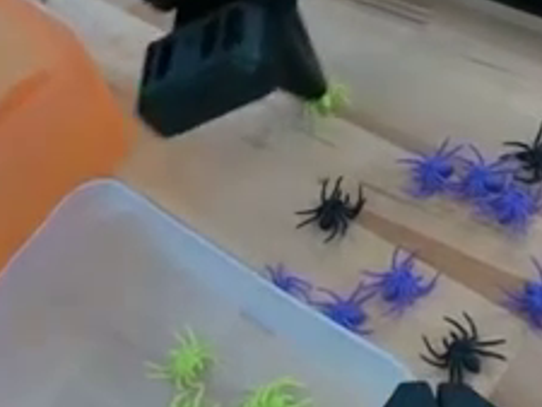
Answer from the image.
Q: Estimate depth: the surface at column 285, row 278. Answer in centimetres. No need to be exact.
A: The depth is 36 cm.
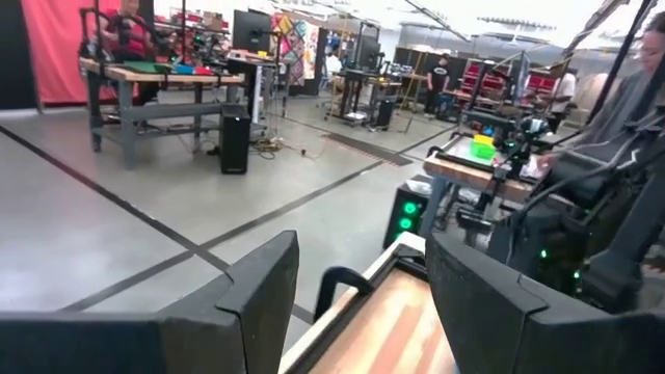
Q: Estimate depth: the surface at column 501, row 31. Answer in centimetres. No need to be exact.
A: The depth is 510 cm.
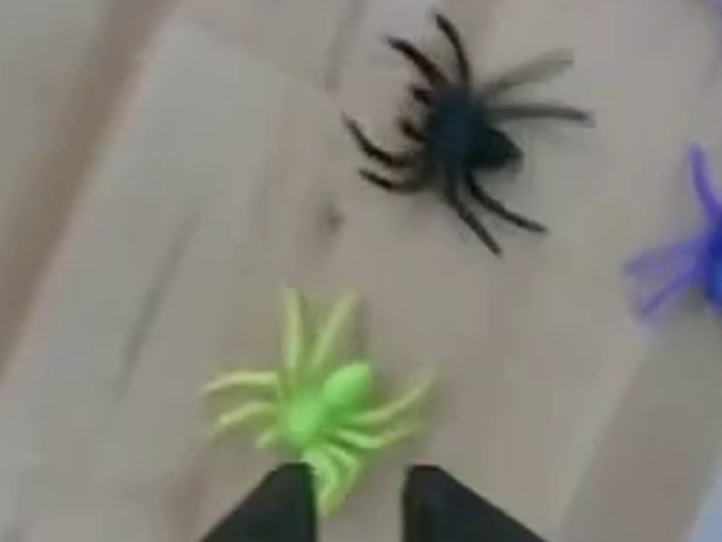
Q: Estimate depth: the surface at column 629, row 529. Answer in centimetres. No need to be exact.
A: The depth is 15 cm.
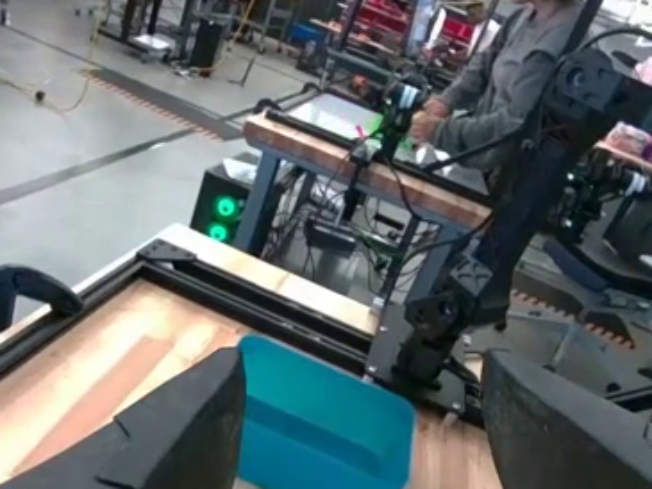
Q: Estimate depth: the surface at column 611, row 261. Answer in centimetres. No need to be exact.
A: The depth is 270 cm.
